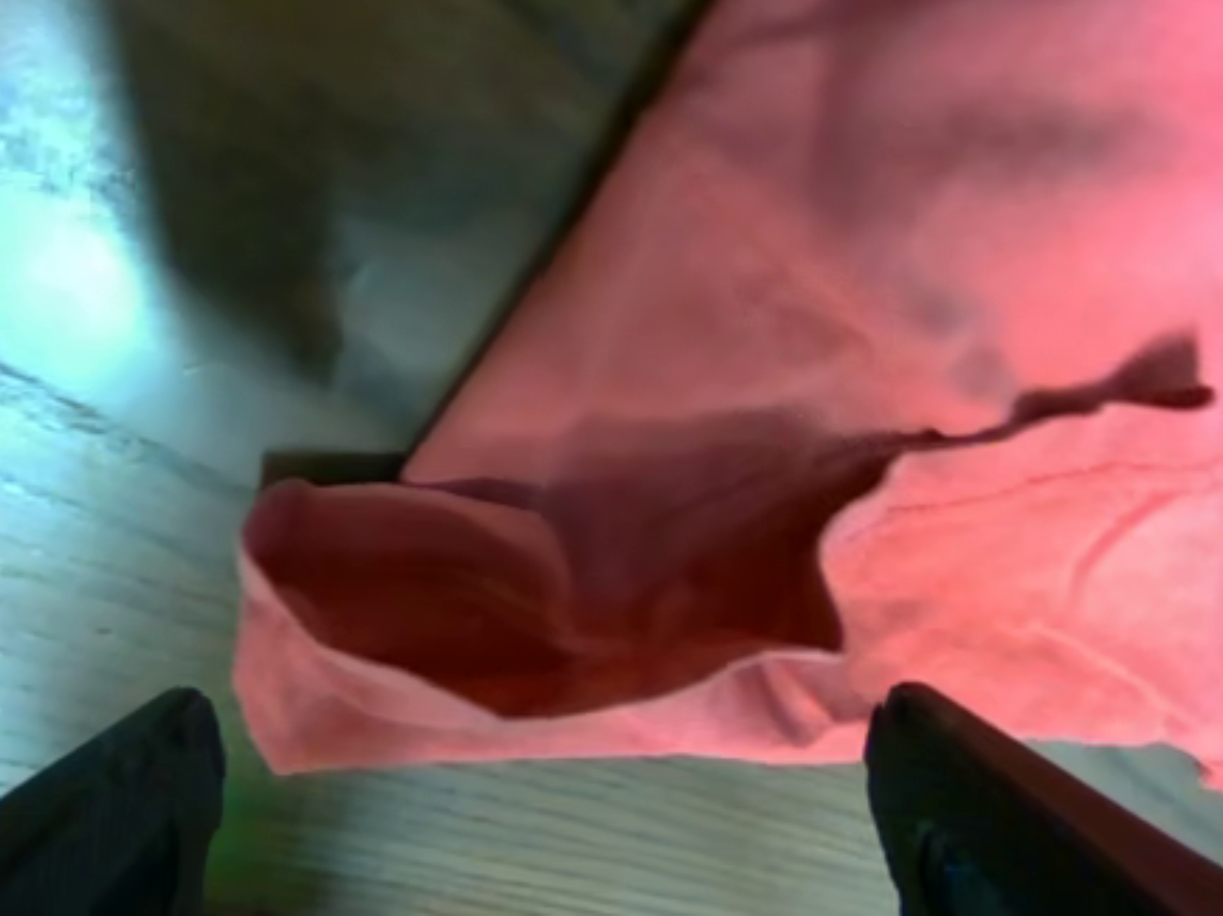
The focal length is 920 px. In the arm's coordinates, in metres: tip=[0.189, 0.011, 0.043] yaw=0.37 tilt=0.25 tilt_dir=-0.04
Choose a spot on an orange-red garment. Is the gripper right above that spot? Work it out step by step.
Orange-red garment: pixel (1027, 184)
Where the gripper would land: (456, 437)
Error right in the image ≈ 0.090 m
Error up in the image ≈ 0.035 m
Image right, in the arm's axes = (cos(yaw), sin(yaw)) = (cos(0.37), sin(0.37)) = (0.932, 0.362)
Image up, in the arm's axes = (-sin(yaw), cos(yaw)) = (-0.362, 0.932)
Move = error right × image right + error up × image up = 0.090 × (0.932, 0.362) + 0.035 × (-0.362, 0.932) = (0.071, 0.065) m
Goal = tip + move = (0.189, 0.011) + (0.071, 0.065) = (0.260, 0.076) m
Distance to move = √(0.071² + 0.065²) = 0.096 m
Lined up (within 0.02 m)? 0.096 ≥ 0.02, so no
